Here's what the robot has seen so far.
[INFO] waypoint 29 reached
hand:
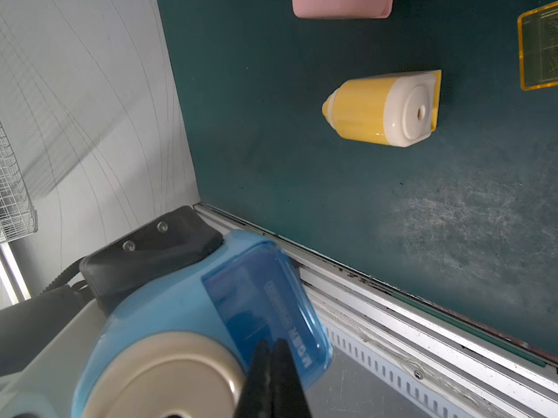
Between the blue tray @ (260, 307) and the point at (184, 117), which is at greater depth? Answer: The point at (184, 117).
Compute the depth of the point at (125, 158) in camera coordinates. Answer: 629mm.
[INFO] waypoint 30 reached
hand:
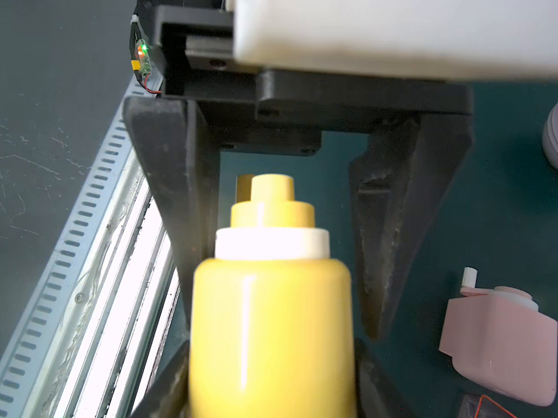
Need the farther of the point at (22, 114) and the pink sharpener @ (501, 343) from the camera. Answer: The point at (22, 114).
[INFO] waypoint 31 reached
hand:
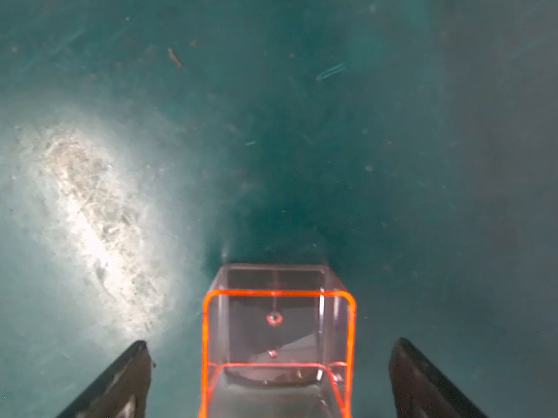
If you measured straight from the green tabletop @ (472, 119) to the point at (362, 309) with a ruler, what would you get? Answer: 88mm.
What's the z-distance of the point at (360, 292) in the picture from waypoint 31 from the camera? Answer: 133mm.
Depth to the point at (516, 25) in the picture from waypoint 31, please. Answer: 114mm.
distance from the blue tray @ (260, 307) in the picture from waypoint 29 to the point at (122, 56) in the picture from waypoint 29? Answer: 671mm.
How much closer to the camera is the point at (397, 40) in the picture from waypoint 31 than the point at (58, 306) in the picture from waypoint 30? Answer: 194mm.
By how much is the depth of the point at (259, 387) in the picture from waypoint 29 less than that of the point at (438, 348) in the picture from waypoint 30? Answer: 237mm.
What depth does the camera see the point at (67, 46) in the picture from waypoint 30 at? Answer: 410mm.
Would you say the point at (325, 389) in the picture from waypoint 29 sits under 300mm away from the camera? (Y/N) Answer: N.
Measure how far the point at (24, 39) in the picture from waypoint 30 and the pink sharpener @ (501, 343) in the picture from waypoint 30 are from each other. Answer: 679mm.
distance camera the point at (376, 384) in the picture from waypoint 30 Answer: 83mm.
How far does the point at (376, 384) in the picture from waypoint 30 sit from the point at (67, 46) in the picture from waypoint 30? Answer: 547mm.
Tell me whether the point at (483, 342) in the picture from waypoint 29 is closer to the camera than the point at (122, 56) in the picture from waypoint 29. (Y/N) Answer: Y.
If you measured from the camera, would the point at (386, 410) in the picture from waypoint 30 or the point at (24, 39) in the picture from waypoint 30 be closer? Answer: The point at (386, 410) in the picture from waypoint 30.
